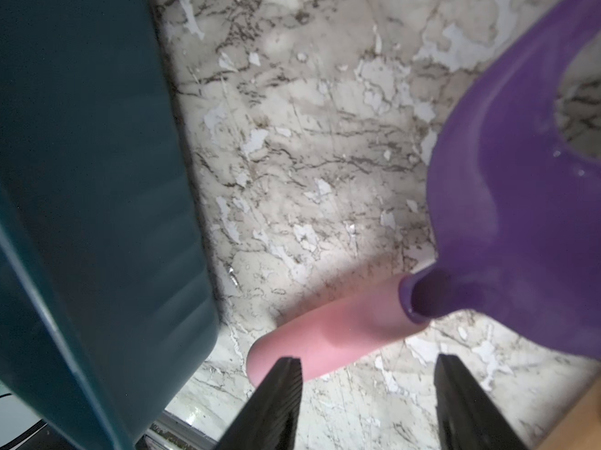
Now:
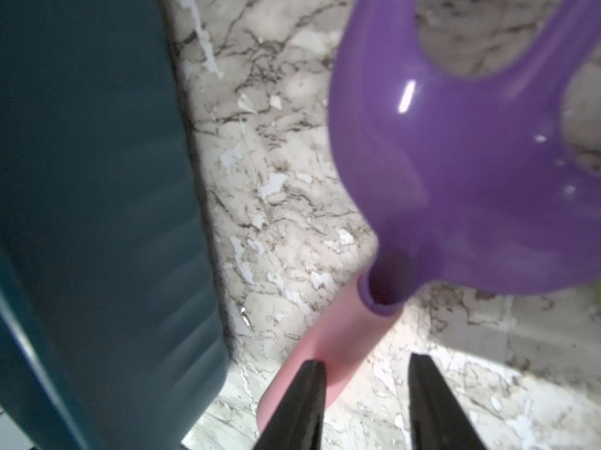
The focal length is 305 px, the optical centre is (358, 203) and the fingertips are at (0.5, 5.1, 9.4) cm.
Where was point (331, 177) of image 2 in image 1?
[309, 129]
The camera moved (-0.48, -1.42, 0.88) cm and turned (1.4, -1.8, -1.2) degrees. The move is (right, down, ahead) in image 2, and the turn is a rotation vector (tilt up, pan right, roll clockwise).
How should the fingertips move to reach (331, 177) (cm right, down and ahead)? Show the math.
In image 1: (309, 129)
Lens distortion: small, but non-square pixels can throw off triangulation
Estimated depth ≈ 9.9 cm
Right of the camera = (x - centre x) × depth / focal length = (331 - 358) × 9.9 / 305 = -0.9 cm
Down from the camera = (y - centre y) × depth / focal length = (177 - 203) × 9.9 / 305 = -0.8 cm
Offset = (right, down, depth) - fingertips = (-0.9, -0.8, 9.9) - (0.5, 5.1, 9.4) = (-1.4, -5.9, 0.5) cm
Would the fingertips close on that exact spot? no
